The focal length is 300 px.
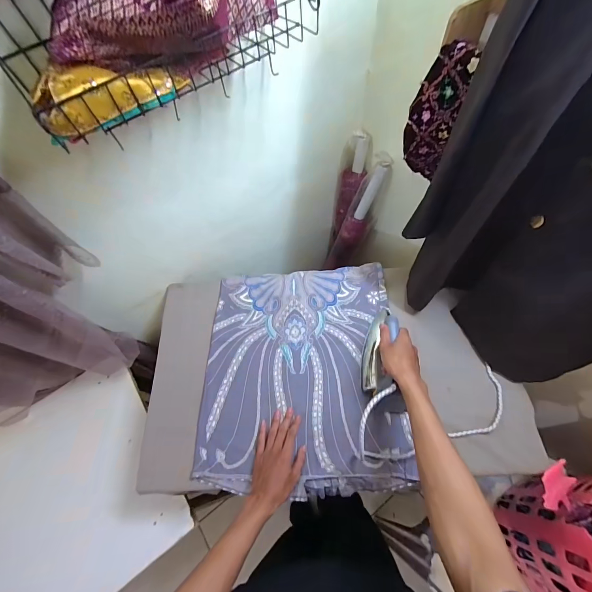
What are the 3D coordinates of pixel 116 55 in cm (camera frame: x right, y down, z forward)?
(-21.7, -29.1, 36.2)

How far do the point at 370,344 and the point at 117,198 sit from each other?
0.59m

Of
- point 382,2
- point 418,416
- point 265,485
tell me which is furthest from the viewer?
point 382,2

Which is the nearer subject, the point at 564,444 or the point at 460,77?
the point at 460,77

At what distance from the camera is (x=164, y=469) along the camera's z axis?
0.62 m

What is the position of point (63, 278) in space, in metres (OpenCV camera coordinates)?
(-0.438, -0.034, 0.564)

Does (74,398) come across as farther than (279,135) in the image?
Yes

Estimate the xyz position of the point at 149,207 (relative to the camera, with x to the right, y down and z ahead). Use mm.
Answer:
(-309, -188, 634)

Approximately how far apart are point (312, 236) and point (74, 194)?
70.2 centimetres

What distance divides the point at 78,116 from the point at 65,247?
0.28 metres

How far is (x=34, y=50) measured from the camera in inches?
14.73

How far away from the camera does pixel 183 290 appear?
0.80m

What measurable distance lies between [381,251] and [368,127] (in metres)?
0.41

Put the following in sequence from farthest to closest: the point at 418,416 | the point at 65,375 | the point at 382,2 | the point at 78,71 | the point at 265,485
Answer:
the point at 65,375
the point at 382,2
the point at 265,485
the point at 418,416
the point at 78,71

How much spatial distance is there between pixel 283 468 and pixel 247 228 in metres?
0.61

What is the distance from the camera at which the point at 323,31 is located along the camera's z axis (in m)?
0.60

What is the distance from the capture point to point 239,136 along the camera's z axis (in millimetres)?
643

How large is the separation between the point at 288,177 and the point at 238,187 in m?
0.15

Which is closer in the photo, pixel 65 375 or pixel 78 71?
pixel 78 71

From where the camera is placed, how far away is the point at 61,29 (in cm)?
31.7

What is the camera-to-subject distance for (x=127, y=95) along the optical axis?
0.37 metres

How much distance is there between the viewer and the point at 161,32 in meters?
0.34

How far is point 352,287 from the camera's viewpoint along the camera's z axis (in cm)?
75.2
